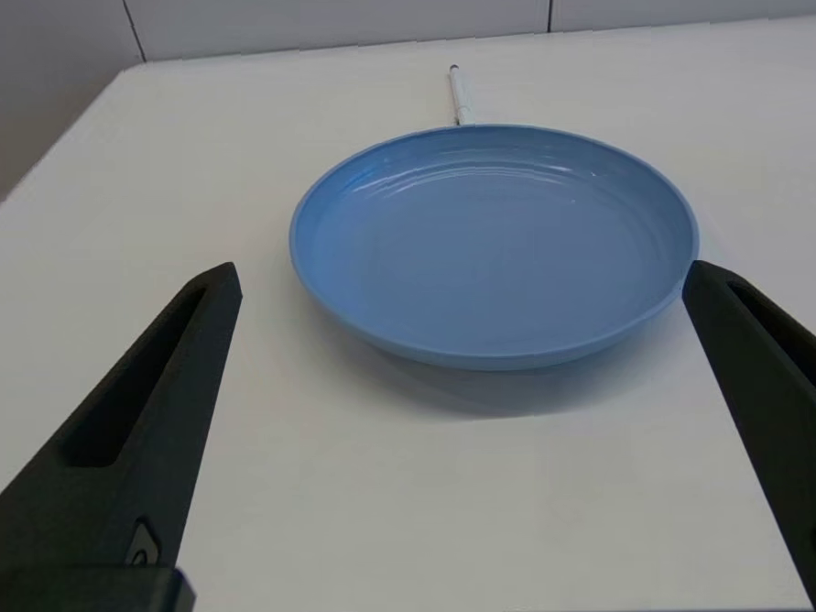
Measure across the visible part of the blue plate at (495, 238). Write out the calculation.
Physical size: about 19.3 cm
Edges: (290, 247), (697, 247)
Size in pixels = 697 - 290 = 407 px
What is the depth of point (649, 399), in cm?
24.2
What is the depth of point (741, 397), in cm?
10.0
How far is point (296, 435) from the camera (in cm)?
23.9
